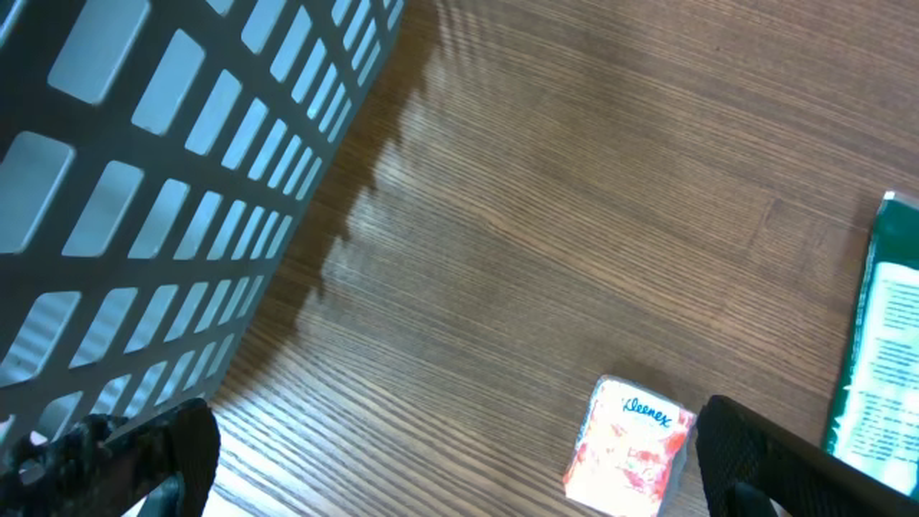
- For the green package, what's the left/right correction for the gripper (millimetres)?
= right by 238
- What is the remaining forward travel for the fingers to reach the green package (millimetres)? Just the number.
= 127
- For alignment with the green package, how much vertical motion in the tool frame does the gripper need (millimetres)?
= down by 133
